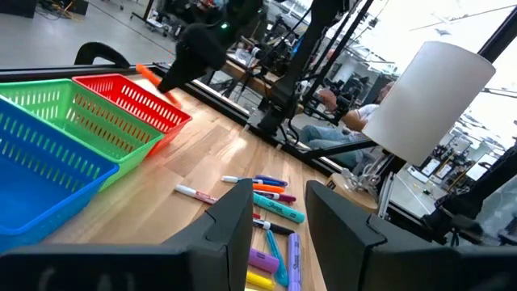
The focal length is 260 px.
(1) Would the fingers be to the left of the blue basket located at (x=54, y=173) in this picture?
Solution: no
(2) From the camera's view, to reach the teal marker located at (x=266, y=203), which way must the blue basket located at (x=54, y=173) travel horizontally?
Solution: right
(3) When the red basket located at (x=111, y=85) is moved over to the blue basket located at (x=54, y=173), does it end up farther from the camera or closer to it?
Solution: closer
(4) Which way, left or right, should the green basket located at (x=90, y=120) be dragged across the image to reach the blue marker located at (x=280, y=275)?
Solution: right
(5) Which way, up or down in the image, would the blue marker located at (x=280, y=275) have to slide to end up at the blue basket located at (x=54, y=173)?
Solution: up
